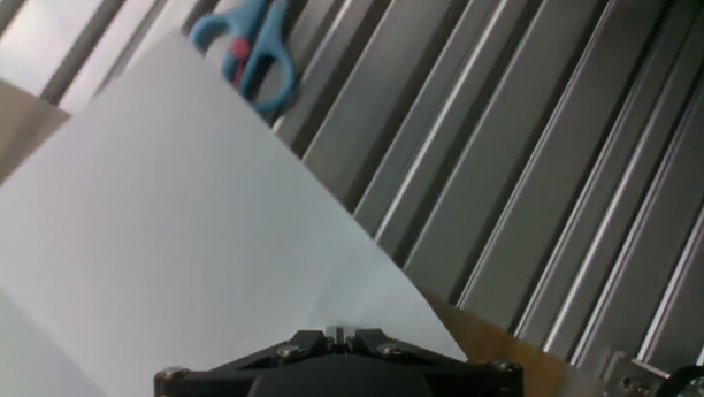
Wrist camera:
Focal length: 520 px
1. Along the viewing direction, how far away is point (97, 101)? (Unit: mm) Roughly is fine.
255
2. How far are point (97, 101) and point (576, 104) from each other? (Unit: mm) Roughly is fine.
265
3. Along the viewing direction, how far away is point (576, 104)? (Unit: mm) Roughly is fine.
311
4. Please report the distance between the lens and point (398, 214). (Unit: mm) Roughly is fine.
287
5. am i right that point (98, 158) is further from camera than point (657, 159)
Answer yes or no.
no
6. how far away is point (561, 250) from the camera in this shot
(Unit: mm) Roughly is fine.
303
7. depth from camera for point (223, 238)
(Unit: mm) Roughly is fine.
261
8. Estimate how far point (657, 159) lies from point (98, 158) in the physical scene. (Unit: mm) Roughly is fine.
315
